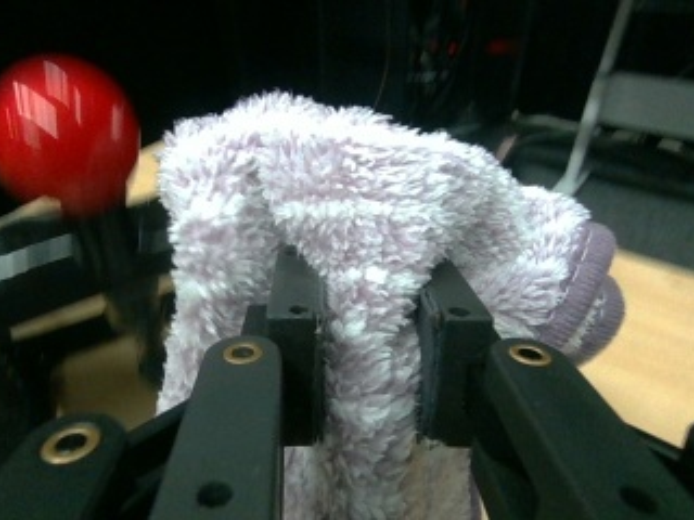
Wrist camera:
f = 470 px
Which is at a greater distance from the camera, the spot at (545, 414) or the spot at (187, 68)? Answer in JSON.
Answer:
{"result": "spot at (187, 68)"}
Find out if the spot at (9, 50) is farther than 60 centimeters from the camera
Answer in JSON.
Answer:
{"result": true}
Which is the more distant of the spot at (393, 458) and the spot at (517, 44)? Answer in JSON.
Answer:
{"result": "spot at (517, 44)"}
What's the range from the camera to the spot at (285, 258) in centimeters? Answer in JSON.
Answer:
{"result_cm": 9.8}
